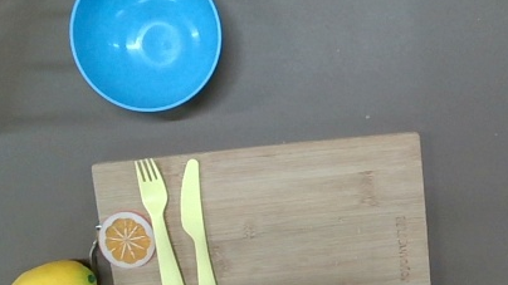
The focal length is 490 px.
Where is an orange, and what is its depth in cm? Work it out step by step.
Position in the image: (127, 234)
Opposite edges: (121, 213), (130, 266)
Apparent span = √((130 - 121)² + (266 - 213)²) = 54 px
Real span ≈ 5.5 cm
Distance = focal length · real span / apparent span = 490 · 5.5 / 54 = 49.9 cm
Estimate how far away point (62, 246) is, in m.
0.504
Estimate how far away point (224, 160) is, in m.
0.485
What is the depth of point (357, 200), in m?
0.491
